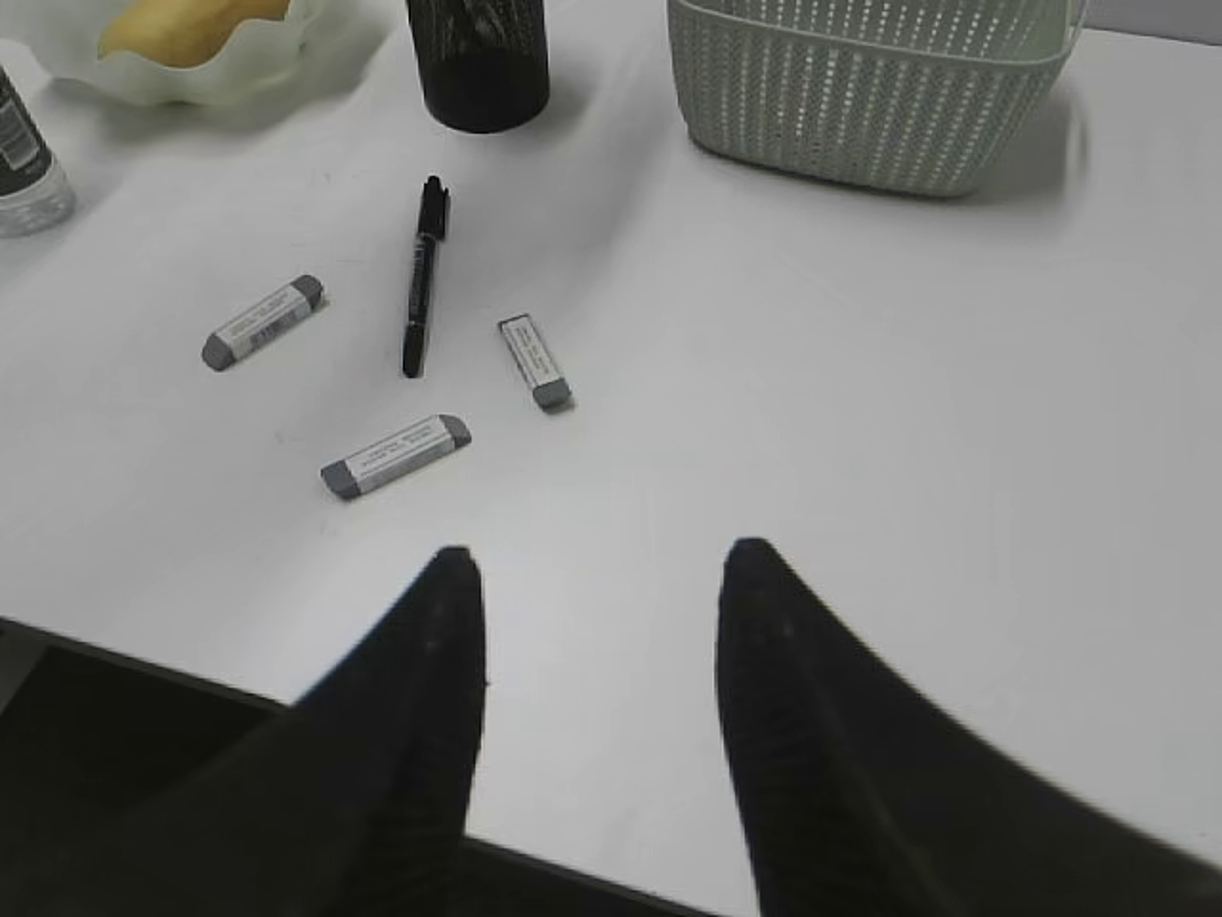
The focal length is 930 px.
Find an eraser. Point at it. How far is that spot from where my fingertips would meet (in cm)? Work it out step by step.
Where the fingertips would meet: pixel (605, 619), depth ≈ 12.1 cm
Eraser: pixel (443, 434), depth ≈ 39.4 cm
Forward = object depth − fingertip depth = 39.4 − 12.1 = 27.3 cm
Right of the fingertips ≈ -7.1 cm
Down from the fingertips ≈ -2.0 cm
Distance = √(forward² + right² + down²) = √(27.3² + (-7.1)² + (-2.0)²) = 28.3 cm
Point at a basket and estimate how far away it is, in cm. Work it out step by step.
Pixel: (905, 96)
Edges: (678, 98), (1041, 98)
Apparent span = 1041 − 678 = 363 px
Physical span ≈ 17.7 cm
Distance = focal length × physical span / apparent span = 930 × 17.7 / 363 = 45.3 cm
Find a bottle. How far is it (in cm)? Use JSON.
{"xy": [35, 191], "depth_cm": 47.0}
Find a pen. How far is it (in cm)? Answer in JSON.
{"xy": [434, 201], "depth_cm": 48.8}
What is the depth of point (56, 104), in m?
0.556
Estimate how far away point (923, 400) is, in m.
0.414
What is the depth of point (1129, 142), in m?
0.522
